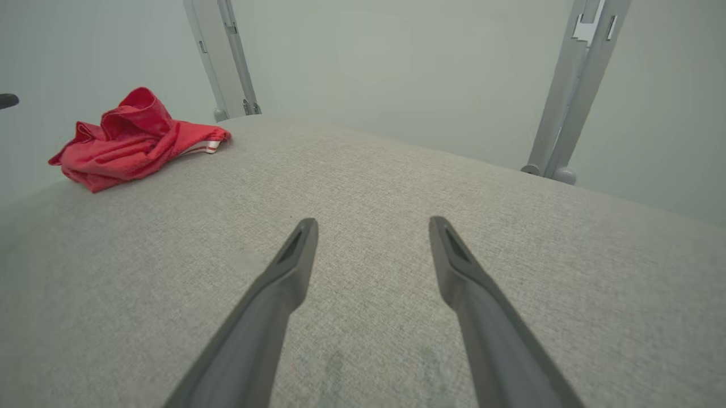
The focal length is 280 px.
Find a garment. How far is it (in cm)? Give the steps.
Pixel: (134, 139)
Edge pixels: (122, 100), (149, 175)
Size in pixels = sqrt((149 - 122)^2 + (175 - 100)^2) = 80 px
True size: about 9.8 cm
Depth = focal length * true size / size in pixels = 280 * 9.8 / 80 = 34.3 cm
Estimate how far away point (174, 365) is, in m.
0.143
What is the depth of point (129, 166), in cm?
30.9
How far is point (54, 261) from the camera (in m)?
0.225
